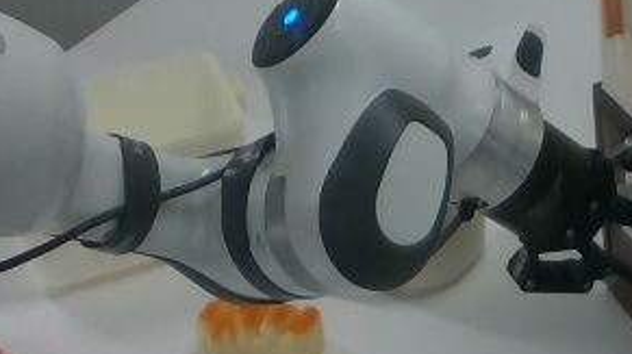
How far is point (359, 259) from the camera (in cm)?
71.7
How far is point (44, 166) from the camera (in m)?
0.58
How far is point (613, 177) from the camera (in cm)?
89.0
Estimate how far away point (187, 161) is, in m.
0.79
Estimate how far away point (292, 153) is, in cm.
72.8
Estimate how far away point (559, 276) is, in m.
0.92
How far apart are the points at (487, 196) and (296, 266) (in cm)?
14.4
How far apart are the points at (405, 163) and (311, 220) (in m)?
0.06
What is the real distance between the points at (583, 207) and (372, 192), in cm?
22.8
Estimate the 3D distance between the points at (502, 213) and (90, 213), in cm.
26.4
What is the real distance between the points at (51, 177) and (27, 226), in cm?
3.2
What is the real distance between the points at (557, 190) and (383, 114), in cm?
16.2
